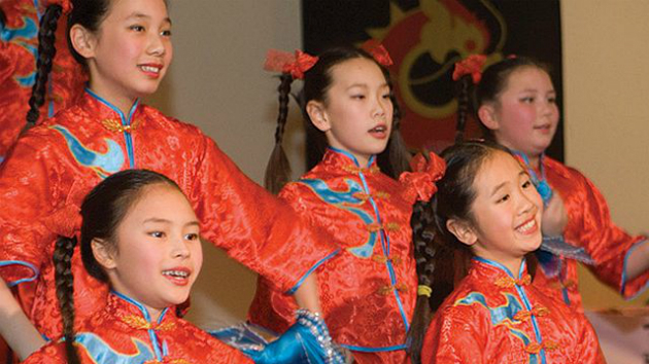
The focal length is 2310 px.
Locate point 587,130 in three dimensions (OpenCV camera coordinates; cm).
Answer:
(113, -22, 994)

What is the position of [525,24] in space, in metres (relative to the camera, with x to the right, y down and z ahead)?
(0.83, -0.65, 9.48)

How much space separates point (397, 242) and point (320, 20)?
108 inches

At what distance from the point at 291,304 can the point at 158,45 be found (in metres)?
0.93

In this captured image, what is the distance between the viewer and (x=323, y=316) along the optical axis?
6.39m

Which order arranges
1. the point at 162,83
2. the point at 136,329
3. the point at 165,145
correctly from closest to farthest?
the point at 136,329 < the point at 165,145 < the point at 162,83

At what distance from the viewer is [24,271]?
5149 millimetres

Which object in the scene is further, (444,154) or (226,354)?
(444,154)

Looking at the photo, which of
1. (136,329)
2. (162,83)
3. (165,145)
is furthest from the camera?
(162,83)

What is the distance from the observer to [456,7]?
9537mm

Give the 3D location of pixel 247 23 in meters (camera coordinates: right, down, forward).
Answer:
(-0.30, -0.63, 9.10)

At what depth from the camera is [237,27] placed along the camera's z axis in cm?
902

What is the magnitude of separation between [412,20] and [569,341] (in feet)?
13.6

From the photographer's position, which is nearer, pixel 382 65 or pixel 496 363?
pixel 496 363

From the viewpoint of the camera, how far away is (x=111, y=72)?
5.69 m

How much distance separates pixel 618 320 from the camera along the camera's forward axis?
22.9 ft

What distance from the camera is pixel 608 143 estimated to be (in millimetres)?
9944

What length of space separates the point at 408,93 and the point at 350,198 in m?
2.74

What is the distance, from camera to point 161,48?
225 inches

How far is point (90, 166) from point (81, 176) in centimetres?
5

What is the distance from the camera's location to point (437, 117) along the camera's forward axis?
9409 mm

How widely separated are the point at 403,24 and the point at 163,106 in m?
1.30

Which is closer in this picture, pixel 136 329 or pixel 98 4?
pixel 136 329
